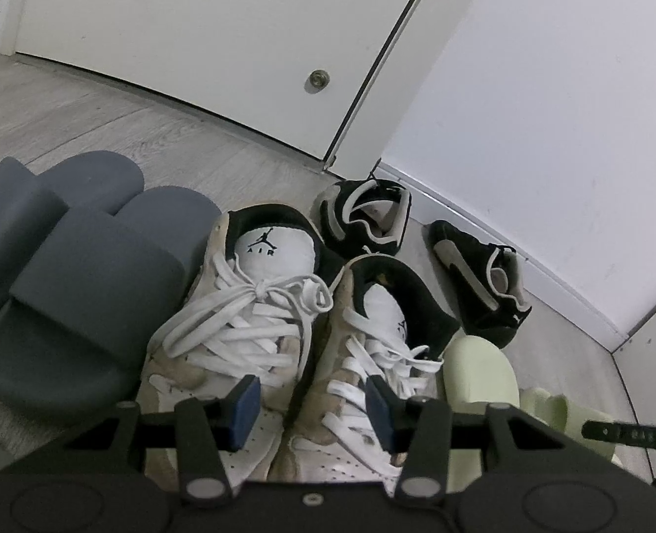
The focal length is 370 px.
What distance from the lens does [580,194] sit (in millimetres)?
554

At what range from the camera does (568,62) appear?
44.0 cm

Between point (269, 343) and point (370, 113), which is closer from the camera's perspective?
point (269, 343)

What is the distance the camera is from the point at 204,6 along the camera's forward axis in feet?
1.585

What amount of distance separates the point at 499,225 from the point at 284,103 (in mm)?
429

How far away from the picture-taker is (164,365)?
0.199 metres

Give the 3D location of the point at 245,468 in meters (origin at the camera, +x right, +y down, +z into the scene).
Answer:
(-0.042, 0.102, 0.165)

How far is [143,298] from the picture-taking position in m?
0.220

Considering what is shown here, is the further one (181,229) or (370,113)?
(370,113)

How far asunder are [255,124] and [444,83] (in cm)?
31.7

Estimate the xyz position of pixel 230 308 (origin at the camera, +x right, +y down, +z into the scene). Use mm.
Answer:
(-56, 24, 209)

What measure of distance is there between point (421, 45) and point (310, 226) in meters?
0.383

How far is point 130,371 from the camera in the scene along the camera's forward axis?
204 mm

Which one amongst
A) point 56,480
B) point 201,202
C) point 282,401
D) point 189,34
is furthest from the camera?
point 189,34

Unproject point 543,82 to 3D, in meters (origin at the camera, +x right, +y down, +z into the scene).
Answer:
(0.347, -0.304, 0.472)

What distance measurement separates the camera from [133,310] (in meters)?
0.211

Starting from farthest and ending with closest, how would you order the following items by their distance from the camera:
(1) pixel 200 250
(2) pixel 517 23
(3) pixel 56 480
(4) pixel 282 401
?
(2) pixel 517 23 → (1) pixel 200 250 → (4) pixel 282 401 → (3) pixel 56 480

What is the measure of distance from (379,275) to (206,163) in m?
0.309

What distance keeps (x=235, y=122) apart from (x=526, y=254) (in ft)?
1.914

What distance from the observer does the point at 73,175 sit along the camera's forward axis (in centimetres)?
29.6

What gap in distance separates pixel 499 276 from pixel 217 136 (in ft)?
1.556

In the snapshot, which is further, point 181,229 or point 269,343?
point 181,229

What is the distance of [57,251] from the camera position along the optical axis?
193 millimetres
